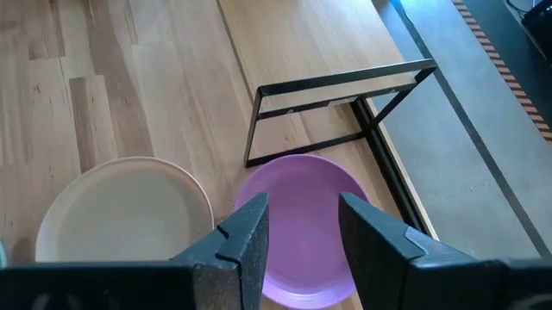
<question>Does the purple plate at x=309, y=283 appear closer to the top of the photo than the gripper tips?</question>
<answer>No.</answer>
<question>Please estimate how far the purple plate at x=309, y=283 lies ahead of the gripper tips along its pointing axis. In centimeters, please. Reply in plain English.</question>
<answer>The purple plate at x=309, y=283 lies ahead of the gripper tips, along the gripper axis, by 17.9 centimeters.</answer>
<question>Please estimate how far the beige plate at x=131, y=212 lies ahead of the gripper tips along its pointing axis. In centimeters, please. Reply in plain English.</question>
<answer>The beige plate at x=131, y=212 lies ahead of the gripper tips, along the gripper axis, by 20.3 centimeters.</answer>
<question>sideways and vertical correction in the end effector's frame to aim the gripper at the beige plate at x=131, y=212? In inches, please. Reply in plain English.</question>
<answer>To line the gripper up with the beige plate at x=131, y=212 in its own frame, it should move 7.8 inches to the left and 5.2 inches down.</answer>
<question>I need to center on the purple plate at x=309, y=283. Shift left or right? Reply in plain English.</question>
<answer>In the photo, the purple plate at x=309, y=283 is found to the right of the gripper.</answer>
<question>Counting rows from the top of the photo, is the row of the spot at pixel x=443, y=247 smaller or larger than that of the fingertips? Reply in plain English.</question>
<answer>The row number is larger for the spot at pixel x=443, y=247.</answer>
